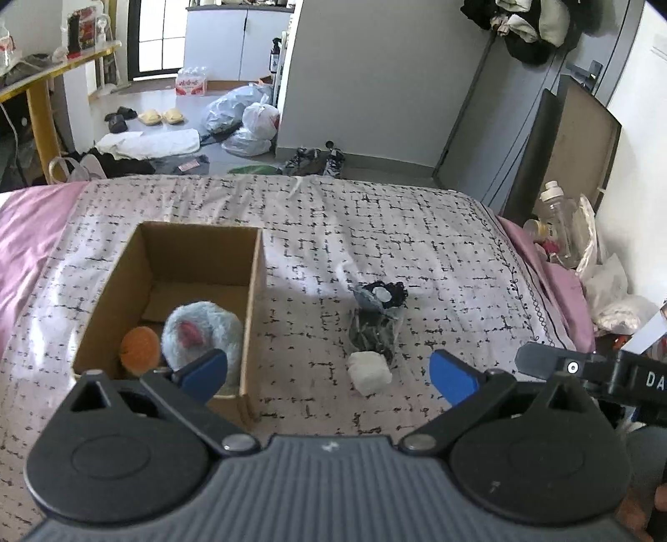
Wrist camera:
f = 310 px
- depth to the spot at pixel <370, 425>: 290 millimeters
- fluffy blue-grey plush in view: Yes
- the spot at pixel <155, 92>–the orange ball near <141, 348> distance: 2667 millimeters
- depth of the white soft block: 302 millimeters
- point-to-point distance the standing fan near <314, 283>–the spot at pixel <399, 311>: Not found
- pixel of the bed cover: <375, 225>
